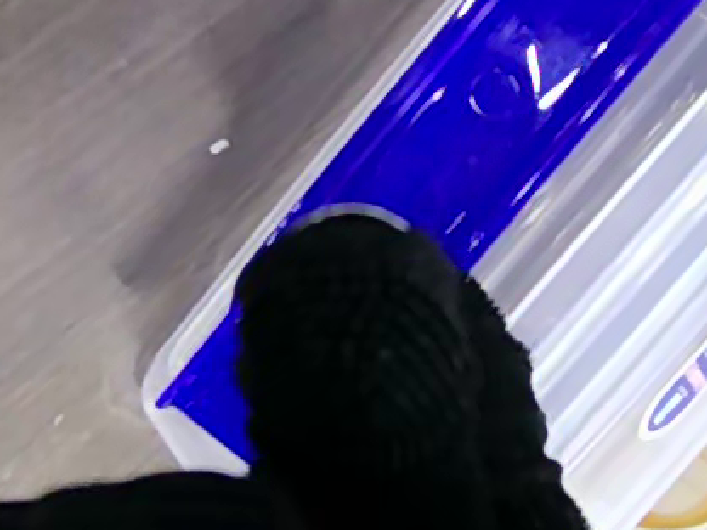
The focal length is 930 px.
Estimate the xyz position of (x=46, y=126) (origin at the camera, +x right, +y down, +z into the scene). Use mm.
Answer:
(-46, -21, 140)

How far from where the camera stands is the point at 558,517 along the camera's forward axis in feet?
0.274

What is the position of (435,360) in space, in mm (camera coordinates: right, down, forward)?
(6, 7, 68)

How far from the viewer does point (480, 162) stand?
153 mm

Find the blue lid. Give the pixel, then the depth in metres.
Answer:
(529, 111), 0.155 metres

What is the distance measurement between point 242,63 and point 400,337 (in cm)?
10.4

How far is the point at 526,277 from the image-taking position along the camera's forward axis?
13.9 centimetres

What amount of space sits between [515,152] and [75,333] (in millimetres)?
86

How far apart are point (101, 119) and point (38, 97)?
0.012 meters

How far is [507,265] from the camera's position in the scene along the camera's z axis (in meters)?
0.141

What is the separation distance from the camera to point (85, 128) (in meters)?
0.145

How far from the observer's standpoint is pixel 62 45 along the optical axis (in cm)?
13.3

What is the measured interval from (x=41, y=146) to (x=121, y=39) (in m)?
0.020

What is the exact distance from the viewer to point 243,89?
0.538ft

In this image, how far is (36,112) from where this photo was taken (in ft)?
0.448
